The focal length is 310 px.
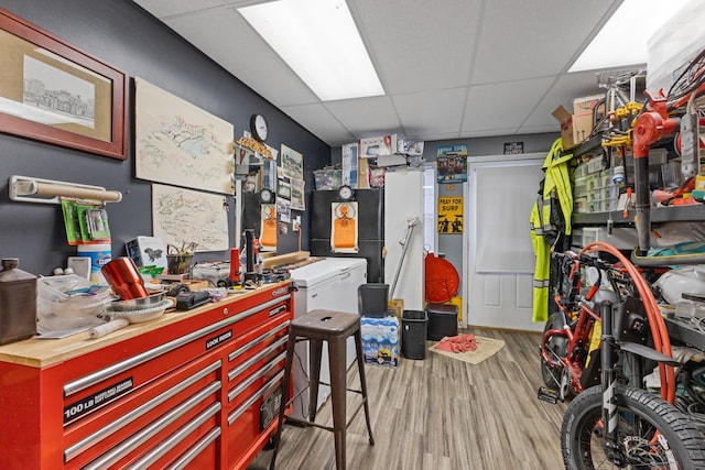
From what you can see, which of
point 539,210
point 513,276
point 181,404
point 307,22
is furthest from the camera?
point 513,276

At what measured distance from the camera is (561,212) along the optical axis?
2938 millimetres

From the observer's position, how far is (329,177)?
147 inches

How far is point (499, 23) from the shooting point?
1.69 m

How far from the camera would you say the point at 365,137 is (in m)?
3.74

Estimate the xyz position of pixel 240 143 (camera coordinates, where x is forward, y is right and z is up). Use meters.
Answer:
(2.33, -0.85, 0.70)

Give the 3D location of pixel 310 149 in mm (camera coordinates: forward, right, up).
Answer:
(3600, -499, 1011)

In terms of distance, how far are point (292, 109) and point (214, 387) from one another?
2473 mm

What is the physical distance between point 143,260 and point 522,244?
3890 mm

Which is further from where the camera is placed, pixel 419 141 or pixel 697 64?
pixel 419 141

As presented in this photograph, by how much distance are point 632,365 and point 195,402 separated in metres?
1.68

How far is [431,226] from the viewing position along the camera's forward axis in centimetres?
403

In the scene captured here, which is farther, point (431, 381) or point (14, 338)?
point (431, 381)

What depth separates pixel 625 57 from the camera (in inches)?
81.5

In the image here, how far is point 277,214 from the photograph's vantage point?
286cm

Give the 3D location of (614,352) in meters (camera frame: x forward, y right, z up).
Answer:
(1.22, 1.04, -0.47)

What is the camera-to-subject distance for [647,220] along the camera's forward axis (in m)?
1.23

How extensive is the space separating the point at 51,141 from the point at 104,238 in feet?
1.36

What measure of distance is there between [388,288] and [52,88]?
2684 millimetres

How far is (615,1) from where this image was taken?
1.52 meters

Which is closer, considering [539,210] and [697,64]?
[697,64]

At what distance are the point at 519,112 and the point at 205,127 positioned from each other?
2.84 m

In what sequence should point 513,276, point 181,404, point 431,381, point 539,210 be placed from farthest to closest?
point 513,276, point 539,210, point 431,381, point 181,404
